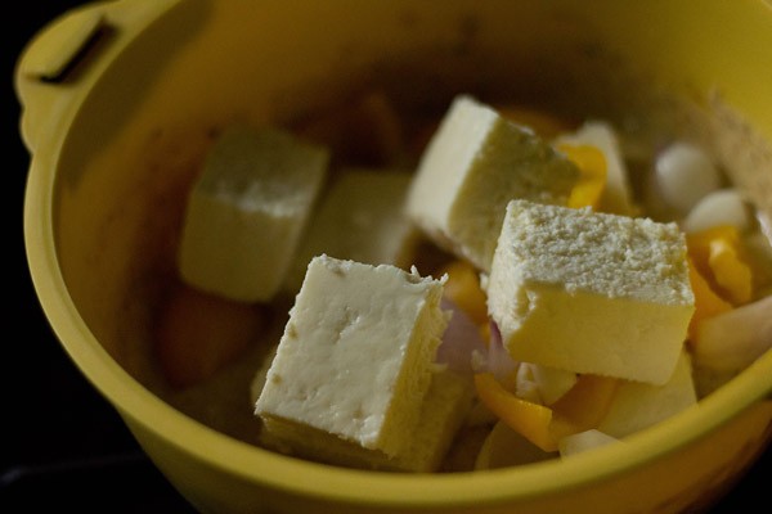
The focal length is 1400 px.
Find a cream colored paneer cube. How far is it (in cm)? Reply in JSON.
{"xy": [417, 447], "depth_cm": 20.2}
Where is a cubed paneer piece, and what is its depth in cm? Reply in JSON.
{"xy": [355, 360], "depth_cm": 19.2}
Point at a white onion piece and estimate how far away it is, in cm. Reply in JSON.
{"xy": [459, 341], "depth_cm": 21.7}
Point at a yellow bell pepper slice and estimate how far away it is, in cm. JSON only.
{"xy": [523, 414], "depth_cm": 20.0}
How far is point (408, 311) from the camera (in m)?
0.194
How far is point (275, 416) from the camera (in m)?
0.192
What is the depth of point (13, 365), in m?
0.262
